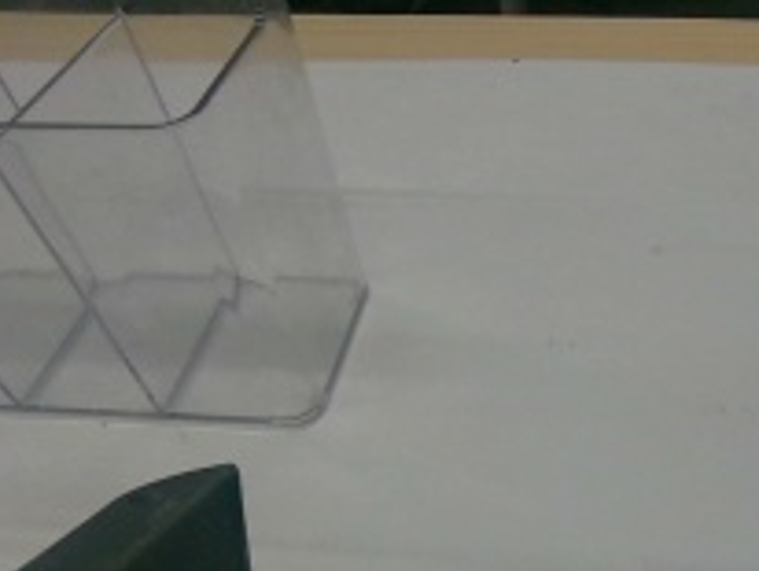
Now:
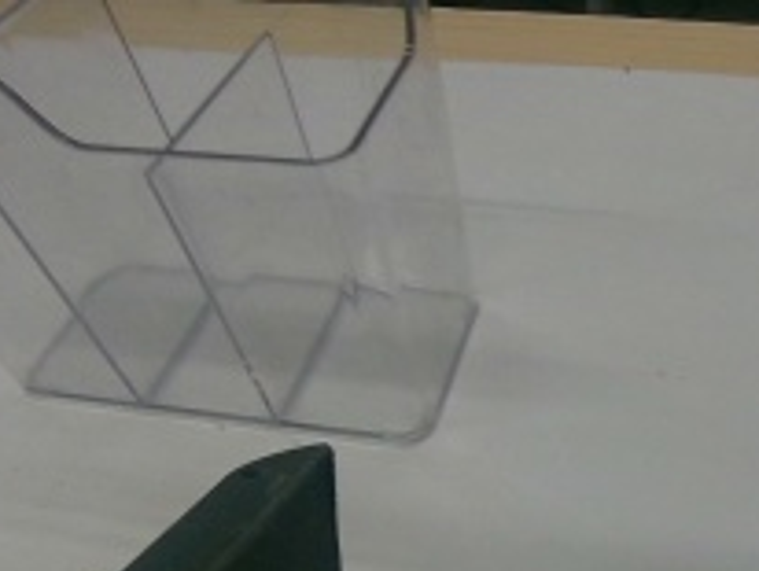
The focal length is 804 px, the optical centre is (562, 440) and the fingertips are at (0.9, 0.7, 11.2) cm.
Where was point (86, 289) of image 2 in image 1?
out of view
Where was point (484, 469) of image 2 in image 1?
[376, 447]
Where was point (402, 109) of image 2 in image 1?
[255, 76]
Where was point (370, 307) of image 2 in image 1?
[252, 298]
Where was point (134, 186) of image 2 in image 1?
out of view
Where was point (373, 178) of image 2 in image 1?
[230, 150]
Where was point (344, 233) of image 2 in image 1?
[219, 225]
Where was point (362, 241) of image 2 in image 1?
[238, 231]
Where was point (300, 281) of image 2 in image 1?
[178, 277]
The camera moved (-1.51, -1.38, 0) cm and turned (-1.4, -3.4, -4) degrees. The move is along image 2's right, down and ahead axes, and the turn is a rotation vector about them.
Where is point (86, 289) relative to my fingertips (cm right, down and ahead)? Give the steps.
Match in image 1: out of view, so can't triangulate
Estimated depth: about 19.4 cm
Right of the camera = (x - centre x) * depth / focal length = (86 - 562) * 19.4 / 804 = -11.5 cm
Down from the camera = (y - centre y) * depth / focal length = (289 - 440) * 19.4 / 804 = -3.6 cm
Offset = (right, down, depth) - fingertips = (-11.5, -3.6, 19.4) - (0.9, 0.7, 11.2) = (-12.4, -4.3, 8.2) cm
Between the fingers? no
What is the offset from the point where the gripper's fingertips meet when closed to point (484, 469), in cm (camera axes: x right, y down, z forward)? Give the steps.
Match in image 1: (376, 447)
Lens distortion: small
Corrected for the turn = (376, 447) rotated by (1.4, 3.4, 4) degrees = (426, 416)
Disparity in x = 426 - 484 = -58 px
Pixels from centre = 426 - 562 = -136 px
Depth = (focal length * move right - pixels from centre * move ahead) / disparity = (804 * (-1.51) - (-136) * 0) / (-58) = (-1214.04 - 0) / (-58) = -1214.04 / (-58) = 20.9 cm
Right of the camera = (x - centre x) * depth / focal length = (484 - 562) * 20.9 / 804 = -2.0 cm
Down from the camera = (y - centre y) * depth / focal length = (469 - 440) * 20.9 / 804 = 0.8 cm
Offset = (right, down, depth) - fingertips = (-2.0, 0.8, 20.9) - (0.9, 0.7, 11.2) = (-2.9, 0.1, 9.7) cm
Between the fingers? no
